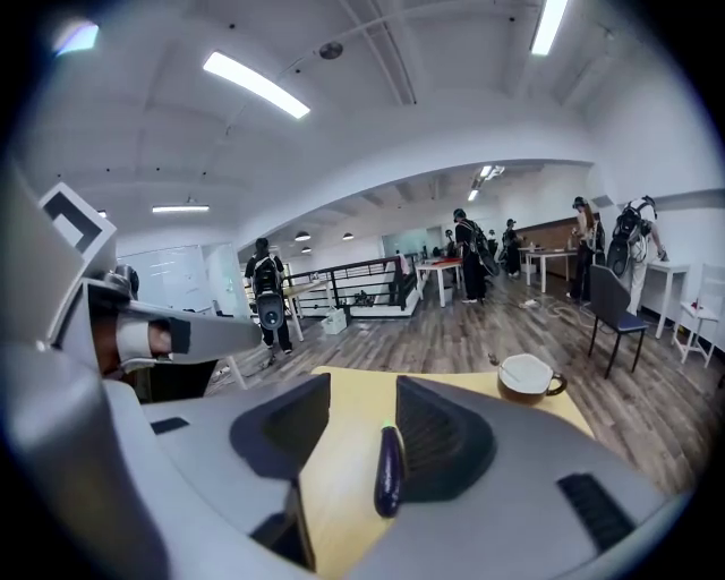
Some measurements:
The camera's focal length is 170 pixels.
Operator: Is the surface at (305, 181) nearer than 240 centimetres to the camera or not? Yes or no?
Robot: no
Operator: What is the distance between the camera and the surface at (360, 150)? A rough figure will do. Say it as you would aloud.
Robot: two hundred fifty-two centimetres
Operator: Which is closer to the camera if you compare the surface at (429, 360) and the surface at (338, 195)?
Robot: the surface at (429, 360)
